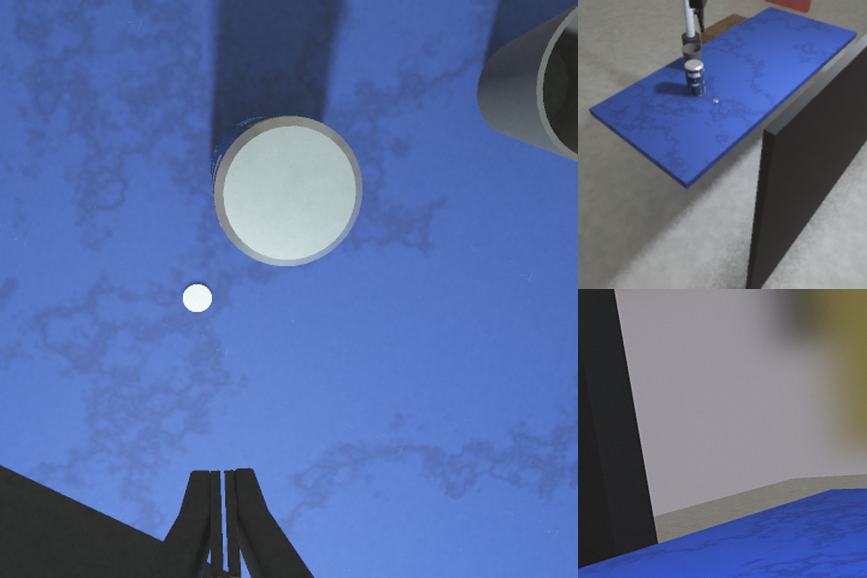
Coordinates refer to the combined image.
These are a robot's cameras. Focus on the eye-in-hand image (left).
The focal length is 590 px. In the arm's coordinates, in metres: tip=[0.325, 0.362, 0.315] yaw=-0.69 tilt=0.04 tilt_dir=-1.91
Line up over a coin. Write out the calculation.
Coin: pixel (196, 297)
Going straight down, the gripper lands at: (209, 250)
Offset right in the picture ≈ -0.010 m
Offset up in the picture ≈ -0.032 m
Picture right, in the arm's axes = (cos(yaw), sin(yaw)) = (cos(-0.69), sin(-0.69)) = (0.771, -0.637)
Picture up, in the arm's axes = (-sin(yaw), cos(yaw)) = (0.637, 0.771)
Move = offset right × picture right + offset up × picture up = -0.010 × (0.771, -0.637) + (-0.032) × (0.637, 0.771) = (-0.028, -0.018) m
New position = tip + move = (0.325, 0.362) + (-0.028, -0.018) = (0.297, 0.344) m
Distance to move = √((-0.028)² + (-0.018)²) = 0.033 m
Lined up already (within 0.02 m)? 0.033 ≥ 0.02, so no
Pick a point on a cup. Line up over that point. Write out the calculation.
Cup: pixel (566, 86)
Going straight down, the gripper lands at: (209, 250)
Offset right in the picture ≈ 0.224 m
Offset up in the picture ≈ 0.096 m
Picture right, in the arm's axes = (cos(yaw), sin(yaw)) = (cos(-0.69), sin(-0.69)) = (0.771, -0.637)
Picture up, in the arm's axes = (-sin(yaw), cos(yaw)) = (0.637, 0.771)
Move = offset right × picture right + offset up × picture up = 0.224 × (0.771, -0.637) + 0.096 × (0.637, 0.771) = (0.234, -0.069) m
New position = tip + move = (0.325, 0.362) + (0.234, -0.069) = (0.559, 0.293) m
Distance to move = √(0.234² + (-0.069)²) = 0.244 m
Lined up already (within 0.02 m)? 0.244 ≥ 0.02, so no
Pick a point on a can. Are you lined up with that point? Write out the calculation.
Can: pixel (286, 188)
Going straight down, the gripper lands at: (209, 250)
Offset right in the picture ≈ 0.033 m
Offset up in the picture ≈ 0.052 m
Picture right, in the arm's axes = (cos(yaw), sin(yaw)) = (cos(-0.69), sin(-0.69)) = (0.771, -0.637)
Picture up, in the arm's axes = (-sin(yaw), cos(yaw)) = (0.637, 0.771)
Move = offset right × picture right + offset up × picture up = 0.033 × (0.771, -0.637) + 0.052 × (0.637, 0.771) = (0.059, 0.019) m
New position = tip + move = (0.325, 0.362) + (0.059, 0.019) = (0.384, 0.381) m
Distance to move = √(0.059² + 0.019²) = 0.062 m
Lined up (within 0.02 m)? 0.062 ≥ 0.02, so no
